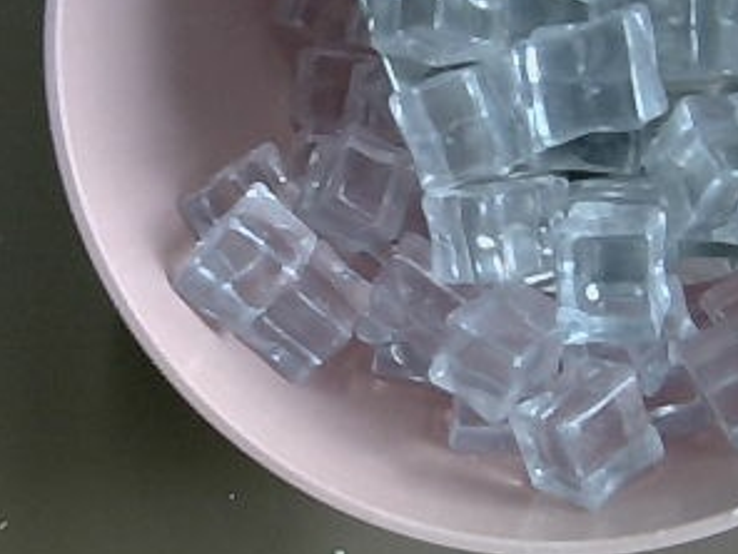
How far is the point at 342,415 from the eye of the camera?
273 millimetres

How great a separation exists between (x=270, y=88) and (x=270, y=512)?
121 millimetres

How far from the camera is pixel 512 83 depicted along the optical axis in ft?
0.782

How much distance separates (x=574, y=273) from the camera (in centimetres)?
23.8

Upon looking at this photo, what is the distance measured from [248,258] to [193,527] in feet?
0.353

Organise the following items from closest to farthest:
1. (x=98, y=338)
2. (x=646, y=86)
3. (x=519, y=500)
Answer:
1. (x=646, y=86)
2. (x=519, y=500)
3. (x=98, y=338)

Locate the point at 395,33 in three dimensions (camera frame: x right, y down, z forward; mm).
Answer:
(5, -50, 241)

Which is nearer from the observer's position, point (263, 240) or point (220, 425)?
point (220, 425)

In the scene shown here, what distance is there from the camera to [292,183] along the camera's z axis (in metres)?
0.287

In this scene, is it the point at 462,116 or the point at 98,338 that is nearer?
the point at 462,116

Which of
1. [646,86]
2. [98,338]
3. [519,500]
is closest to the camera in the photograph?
[646,86]

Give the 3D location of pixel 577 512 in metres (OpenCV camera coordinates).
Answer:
(0.044, 0.050, 0.245)

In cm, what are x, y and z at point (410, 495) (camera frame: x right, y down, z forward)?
(0.9, 4.7, 24.5)

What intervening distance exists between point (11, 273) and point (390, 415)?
12.6 cm

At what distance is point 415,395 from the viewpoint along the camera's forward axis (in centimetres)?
29.2

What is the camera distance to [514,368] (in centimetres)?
24.6

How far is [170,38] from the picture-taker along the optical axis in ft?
0.899

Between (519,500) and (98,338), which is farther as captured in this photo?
(98,338)

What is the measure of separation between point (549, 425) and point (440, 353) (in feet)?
0.098

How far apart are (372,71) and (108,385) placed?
12.7 centimetres

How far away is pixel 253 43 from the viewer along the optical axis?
11.99 inches

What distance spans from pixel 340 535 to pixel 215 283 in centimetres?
10.4

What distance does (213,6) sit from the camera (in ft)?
0.946
